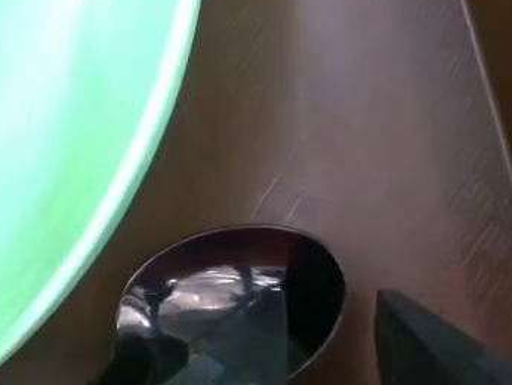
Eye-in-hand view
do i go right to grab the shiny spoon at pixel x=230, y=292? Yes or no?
No
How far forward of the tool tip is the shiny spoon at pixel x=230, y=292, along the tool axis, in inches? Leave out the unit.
0.6
